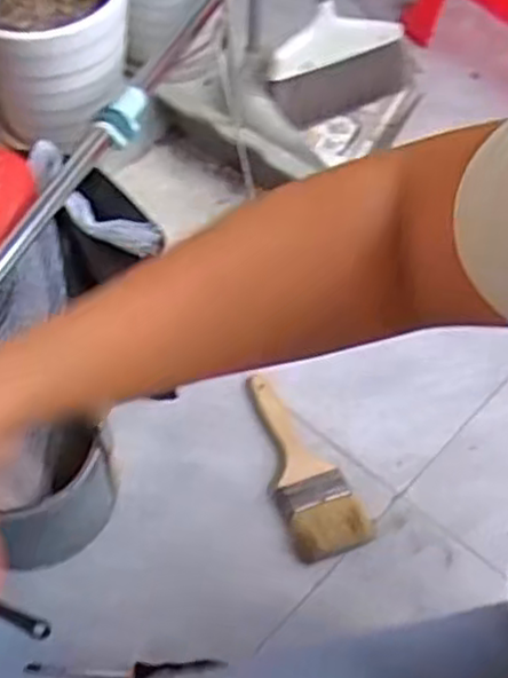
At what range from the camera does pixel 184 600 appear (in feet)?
2.507

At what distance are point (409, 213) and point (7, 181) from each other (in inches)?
20.07

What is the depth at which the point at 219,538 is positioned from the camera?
2.671ft

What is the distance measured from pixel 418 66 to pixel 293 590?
79.0 cm

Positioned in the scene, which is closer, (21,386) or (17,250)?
(21,386)

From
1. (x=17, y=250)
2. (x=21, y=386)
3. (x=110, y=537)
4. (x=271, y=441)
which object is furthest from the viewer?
(x=271, y=441)

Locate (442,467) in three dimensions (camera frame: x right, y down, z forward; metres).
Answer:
(0.198, 0.140, 0.883)

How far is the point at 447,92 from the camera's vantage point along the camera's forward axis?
4.061 feet

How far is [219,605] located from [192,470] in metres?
0.146

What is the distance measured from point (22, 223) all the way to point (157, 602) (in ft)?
1.244

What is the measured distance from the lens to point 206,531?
32.16 inches

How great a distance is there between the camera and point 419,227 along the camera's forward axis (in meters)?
0.321

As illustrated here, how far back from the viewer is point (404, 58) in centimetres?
120.2

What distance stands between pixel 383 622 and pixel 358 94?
715mm

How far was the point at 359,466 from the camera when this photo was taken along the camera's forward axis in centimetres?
87.3

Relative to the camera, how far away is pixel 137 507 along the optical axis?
0.809m

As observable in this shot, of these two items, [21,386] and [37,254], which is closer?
[21,386]

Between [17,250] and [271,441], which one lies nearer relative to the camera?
[17,250]

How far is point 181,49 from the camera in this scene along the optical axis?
1085 millimetres

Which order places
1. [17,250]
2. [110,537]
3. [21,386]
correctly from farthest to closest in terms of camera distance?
[110,537]
[17,250]
[21,386]

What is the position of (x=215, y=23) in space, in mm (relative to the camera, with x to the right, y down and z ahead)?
(-46, -340, 913)

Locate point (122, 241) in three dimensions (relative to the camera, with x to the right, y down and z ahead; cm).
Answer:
(-14.4, -10.4, 87.4)

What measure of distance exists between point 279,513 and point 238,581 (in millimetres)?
83
